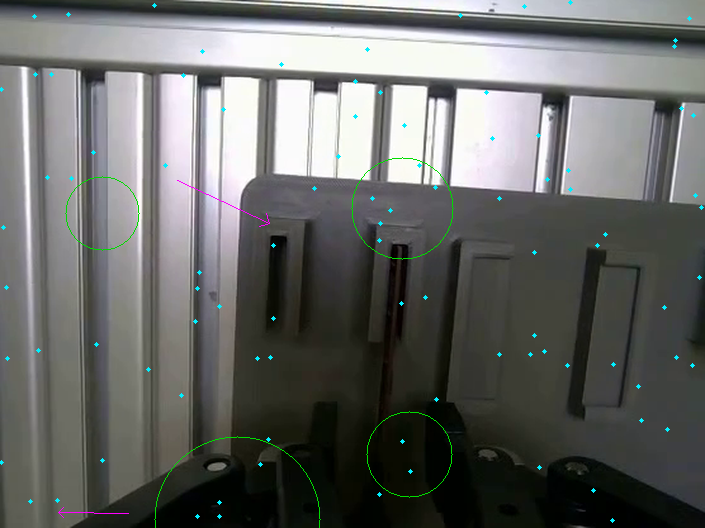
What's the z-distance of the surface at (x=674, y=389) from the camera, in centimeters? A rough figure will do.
It's roughly 18 centimeters from the lens.
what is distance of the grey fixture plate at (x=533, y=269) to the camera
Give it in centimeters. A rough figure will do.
The grey fixture plate at (x=533, y=269) sits about 17 centimeters away.
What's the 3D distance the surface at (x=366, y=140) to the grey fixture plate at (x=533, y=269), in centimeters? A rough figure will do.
My estimate is 7 centimeters.
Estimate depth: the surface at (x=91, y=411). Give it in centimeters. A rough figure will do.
Its depth is about 18 centimeters.
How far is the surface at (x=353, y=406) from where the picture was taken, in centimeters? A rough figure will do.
17 centimeters from the camera.
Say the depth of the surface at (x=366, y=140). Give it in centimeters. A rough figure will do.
The camera is 17 centimeters from the surface at (x=366, y=140).
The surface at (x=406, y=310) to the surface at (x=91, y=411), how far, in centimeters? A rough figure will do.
Close to 12 centimeters.
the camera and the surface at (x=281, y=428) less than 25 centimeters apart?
Yes
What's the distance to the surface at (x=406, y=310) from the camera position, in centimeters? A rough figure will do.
The camera is 16 centimeters from the surface at (x=406, y=310).
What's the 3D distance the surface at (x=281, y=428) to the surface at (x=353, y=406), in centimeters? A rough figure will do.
Roughly 3 centimeters.
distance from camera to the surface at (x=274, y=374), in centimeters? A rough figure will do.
I'd say 17 centimeters.
